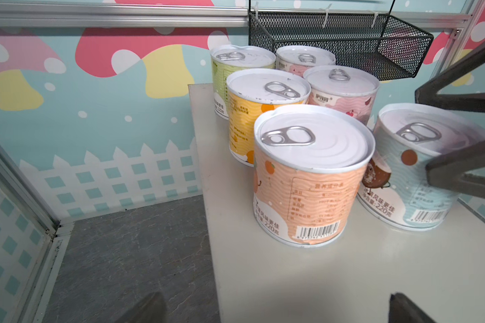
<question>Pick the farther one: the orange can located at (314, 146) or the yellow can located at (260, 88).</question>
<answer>yellow can</answer>
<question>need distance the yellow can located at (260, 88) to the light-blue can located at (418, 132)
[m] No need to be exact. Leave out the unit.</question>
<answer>0.13</answer>
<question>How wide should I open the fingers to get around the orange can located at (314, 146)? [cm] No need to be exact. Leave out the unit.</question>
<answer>6</answer>
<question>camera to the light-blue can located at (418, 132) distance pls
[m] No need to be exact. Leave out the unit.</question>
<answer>0.15</answer>
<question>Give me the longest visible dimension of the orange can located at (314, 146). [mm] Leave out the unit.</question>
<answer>95</answer>
